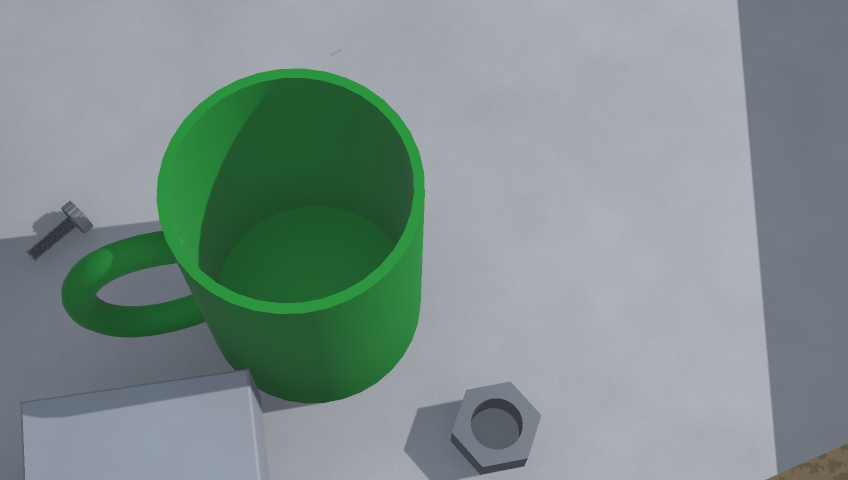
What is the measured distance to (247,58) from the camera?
46.5 cm

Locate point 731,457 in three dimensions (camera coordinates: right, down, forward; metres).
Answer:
(0.102, 0.072, 0.413)

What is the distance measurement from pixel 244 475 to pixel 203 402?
0.026 metres

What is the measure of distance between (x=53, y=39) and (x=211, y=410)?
17.0 centimetres

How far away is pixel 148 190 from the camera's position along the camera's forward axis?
1.459ft

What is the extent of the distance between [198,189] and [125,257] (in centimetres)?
3.8

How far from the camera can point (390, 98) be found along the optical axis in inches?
18.09

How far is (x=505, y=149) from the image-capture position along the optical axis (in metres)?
0.453

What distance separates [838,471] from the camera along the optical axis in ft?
0.951

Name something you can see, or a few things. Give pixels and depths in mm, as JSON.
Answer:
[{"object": "nut", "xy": [505, 402], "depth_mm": 408}]

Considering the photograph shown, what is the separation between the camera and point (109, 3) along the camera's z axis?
1.550ft

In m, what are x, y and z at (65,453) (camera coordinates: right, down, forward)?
(-0.107, 0.064, 0.374)

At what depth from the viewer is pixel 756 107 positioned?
0.460 m

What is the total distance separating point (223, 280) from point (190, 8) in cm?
11.2

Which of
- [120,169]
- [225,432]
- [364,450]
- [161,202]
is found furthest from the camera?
[120,169]

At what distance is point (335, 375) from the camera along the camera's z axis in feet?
1.277

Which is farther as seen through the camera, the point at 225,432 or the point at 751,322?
the point at 751,322

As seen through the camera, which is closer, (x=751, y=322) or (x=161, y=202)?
(x=161, y=202)
